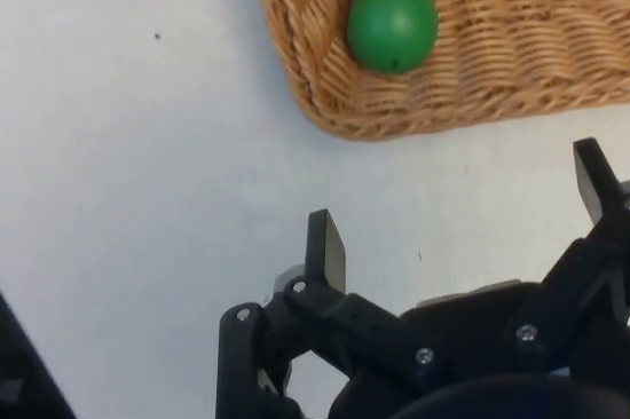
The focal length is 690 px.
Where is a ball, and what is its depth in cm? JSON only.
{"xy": [391, 31], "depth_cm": 33.1}
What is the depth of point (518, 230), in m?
0.448
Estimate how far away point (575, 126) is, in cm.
40.6
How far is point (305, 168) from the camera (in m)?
0.424
